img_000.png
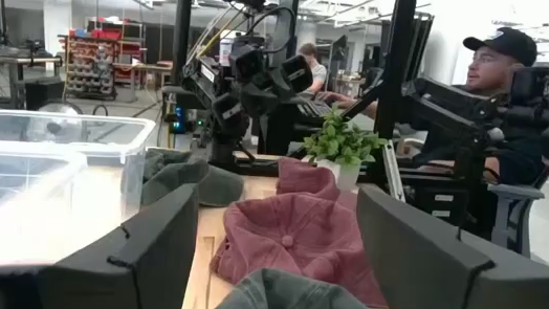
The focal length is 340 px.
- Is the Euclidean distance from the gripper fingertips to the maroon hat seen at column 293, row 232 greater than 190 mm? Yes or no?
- yes
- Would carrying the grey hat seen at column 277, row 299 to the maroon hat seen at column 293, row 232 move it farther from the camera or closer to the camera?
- farther
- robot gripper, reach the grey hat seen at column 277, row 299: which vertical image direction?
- down
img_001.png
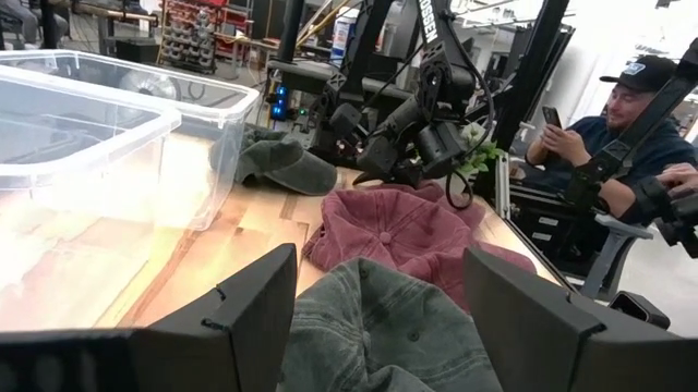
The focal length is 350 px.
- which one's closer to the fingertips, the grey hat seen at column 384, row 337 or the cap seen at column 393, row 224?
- the grey hat
